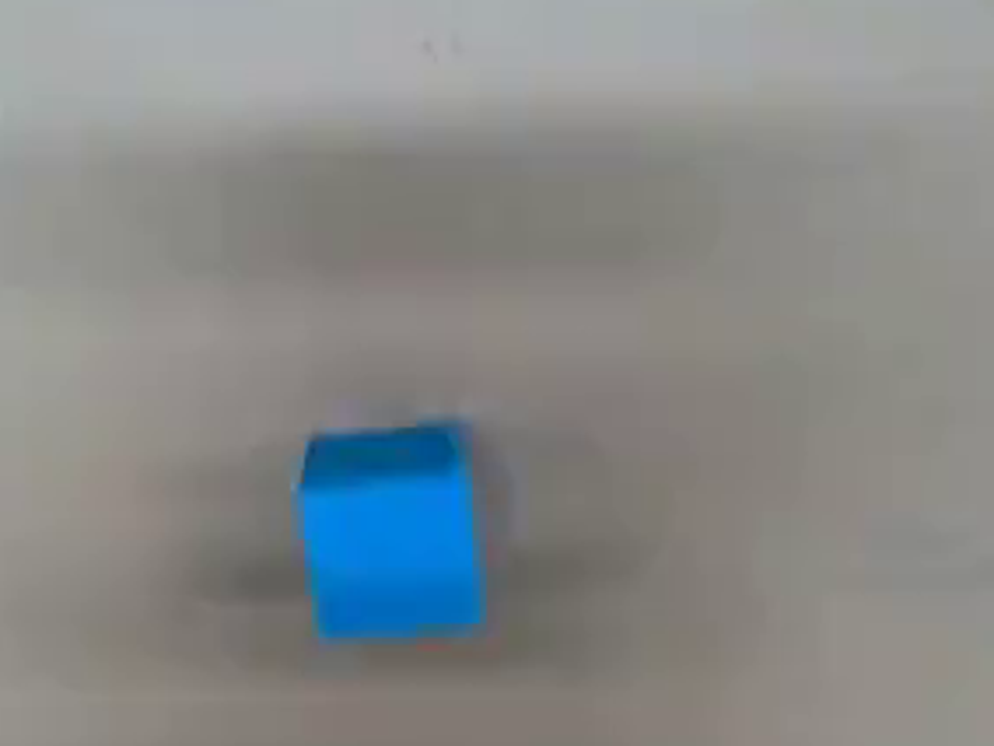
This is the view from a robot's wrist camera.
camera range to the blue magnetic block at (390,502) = 28 cm
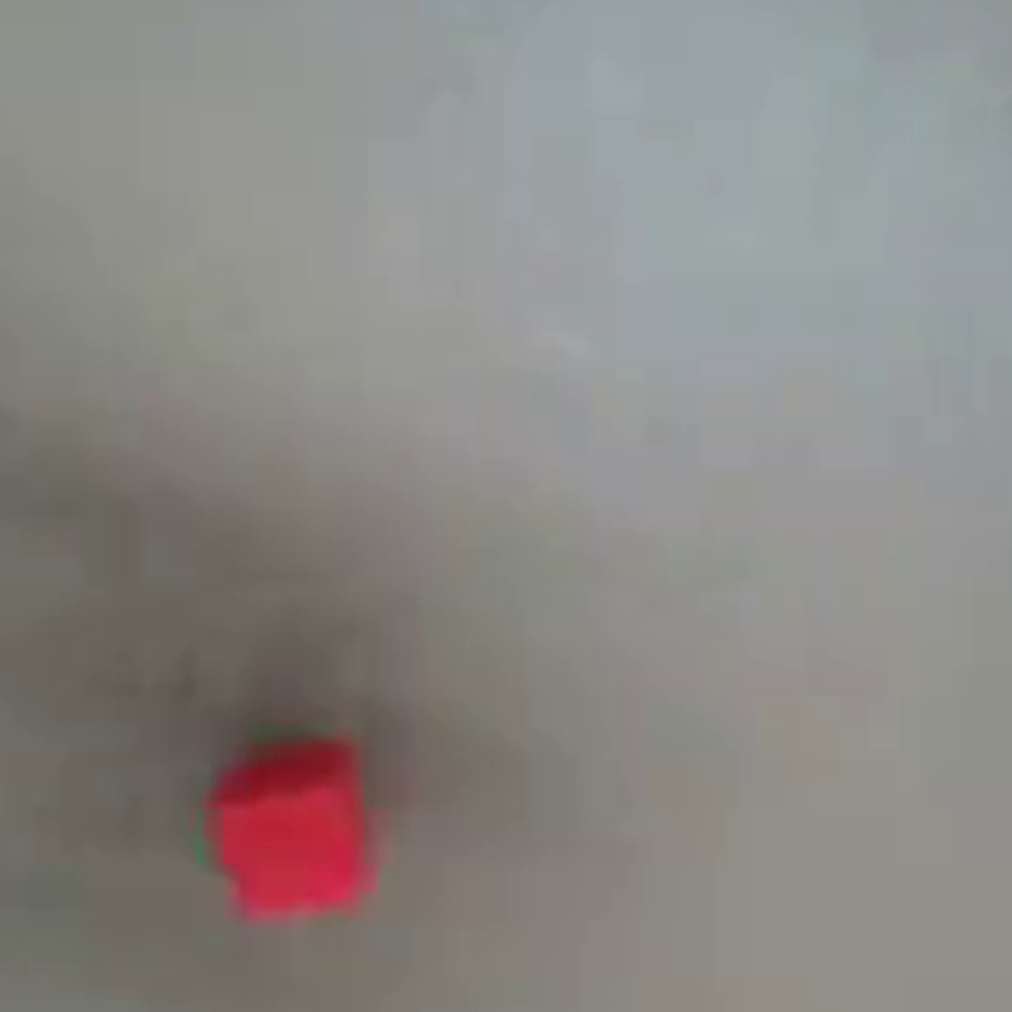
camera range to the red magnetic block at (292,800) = 35 cm
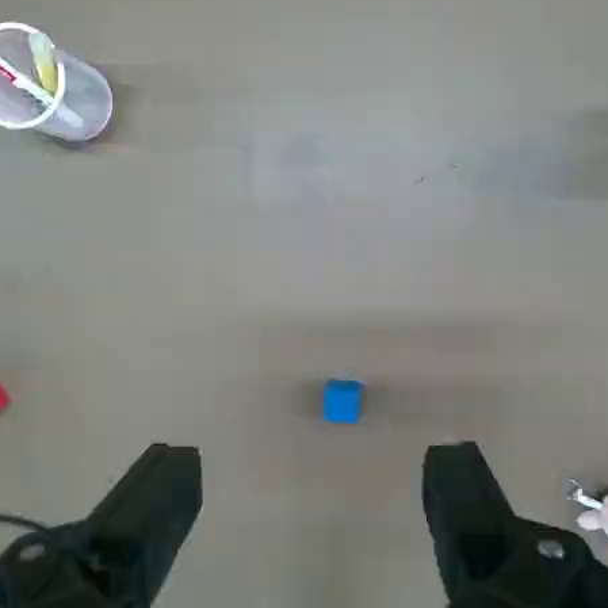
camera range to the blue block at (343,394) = 54 cm
